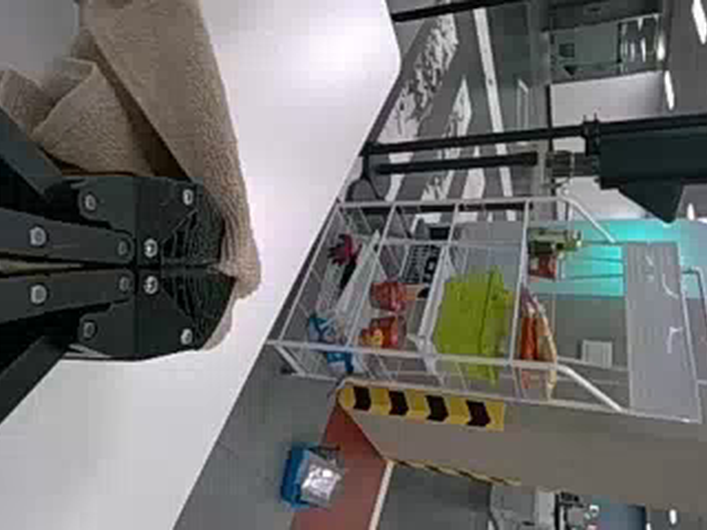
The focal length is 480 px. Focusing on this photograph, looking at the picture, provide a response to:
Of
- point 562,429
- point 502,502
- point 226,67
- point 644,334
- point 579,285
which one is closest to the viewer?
point 226,67

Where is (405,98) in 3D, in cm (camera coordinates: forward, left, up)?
(312.1, -34.6, 109.5)

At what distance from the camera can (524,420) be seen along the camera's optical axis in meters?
2.030

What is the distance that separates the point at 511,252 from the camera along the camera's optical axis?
2043 mm

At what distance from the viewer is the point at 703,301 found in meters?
1.876

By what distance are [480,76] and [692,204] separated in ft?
10.003

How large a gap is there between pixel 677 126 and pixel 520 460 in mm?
1651

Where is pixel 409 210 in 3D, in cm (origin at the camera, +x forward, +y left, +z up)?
(230.6, -27.7, 26.2)

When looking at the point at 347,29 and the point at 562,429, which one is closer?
the point at 347,29

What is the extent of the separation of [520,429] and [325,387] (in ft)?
2.920

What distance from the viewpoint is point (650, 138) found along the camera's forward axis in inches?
70.77

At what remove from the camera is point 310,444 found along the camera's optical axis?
2122 mm

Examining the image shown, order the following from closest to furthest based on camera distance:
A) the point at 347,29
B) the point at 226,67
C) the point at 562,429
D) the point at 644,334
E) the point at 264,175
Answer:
1. the point at 226,67
2. the point at 264,175
3. the point at 347,29
4. the point at 644,334
5. the point at 562,429

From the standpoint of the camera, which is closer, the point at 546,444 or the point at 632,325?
the point at 632,325

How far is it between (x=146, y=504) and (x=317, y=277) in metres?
1.604

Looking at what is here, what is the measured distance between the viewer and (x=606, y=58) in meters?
10.004

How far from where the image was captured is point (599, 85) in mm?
10163

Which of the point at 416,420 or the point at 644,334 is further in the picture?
the point at 416,420

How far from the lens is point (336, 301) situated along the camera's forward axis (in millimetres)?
2051

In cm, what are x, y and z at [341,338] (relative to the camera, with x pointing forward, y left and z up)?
(183.0, 4.1, -28.0)

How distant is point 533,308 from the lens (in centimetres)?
151.4

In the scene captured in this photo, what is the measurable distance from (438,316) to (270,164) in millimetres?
1192

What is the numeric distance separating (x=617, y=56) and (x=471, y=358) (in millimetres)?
11131
